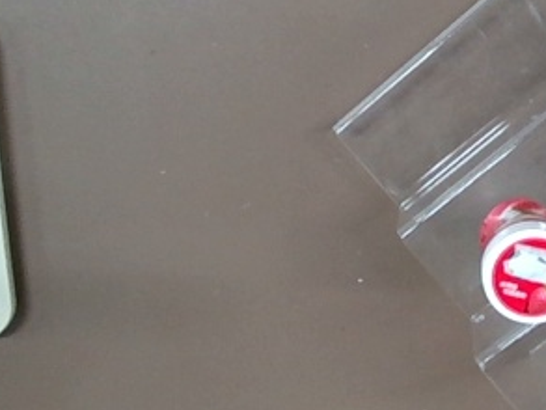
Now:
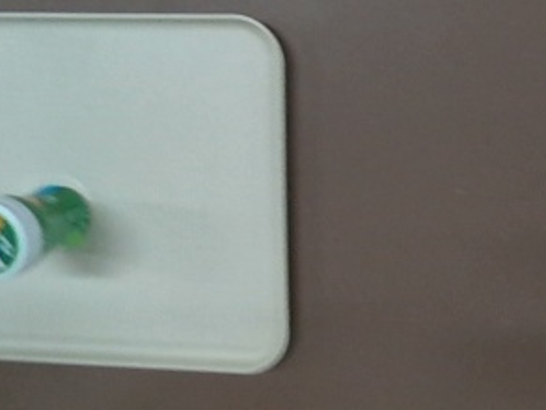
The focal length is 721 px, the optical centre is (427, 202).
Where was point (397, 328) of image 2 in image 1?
[116, 299]
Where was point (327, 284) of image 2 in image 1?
[48, 258]
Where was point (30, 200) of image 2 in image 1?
out of view
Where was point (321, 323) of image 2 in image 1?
[46, 294]
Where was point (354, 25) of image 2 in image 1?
[52, 15]
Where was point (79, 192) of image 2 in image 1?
out of view
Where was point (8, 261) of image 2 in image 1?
out of view
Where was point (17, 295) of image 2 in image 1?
out of view
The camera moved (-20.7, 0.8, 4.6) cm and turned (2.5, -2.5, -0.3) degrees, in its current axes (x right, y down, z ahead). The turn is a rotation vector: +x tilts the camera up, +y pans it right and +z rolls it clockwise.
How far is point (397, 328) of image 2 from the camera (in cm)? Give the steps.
Same point in image 1: (116, 299)
Lens distortion: small
With the camera's turn undone = (116, 299) rotated by (-2.5, 2.5, 0.3) degrees = (150, 328)
Shift in x = 150 - 397 = -247 px
Pixels from centre = 150 - 427 = -277 px
Depth = (focal length * move right - pixels from centre * move ahead) / shift = (721 * (-20.7) - (-277) * 4.6) / (-247) = (-14924.7 - (-1274.2)) / (-247) = -13650.5 / (-247) = 55.3 cm
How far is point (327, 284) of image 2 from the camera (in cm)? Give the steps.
Same point in image 1: (48, 258)
Lens distortion: small
With the camera's turn undone = (48, 258) rotated by (-2.5, 2.5, 0.3) degrees = (85, 286)
Shift in x = 85 - 327 = -242 px
Pixels from centre = 85 - 427 = -342 px
Depth = (focal length * move right - pixels from centre * move ahead) / shift = (721 * (-20.7) - (-342) * 4.6) / (-242) = (-14924.7 - (-1573.2)) / (-242) = -13351.5 / (-242) = 55.2 cm
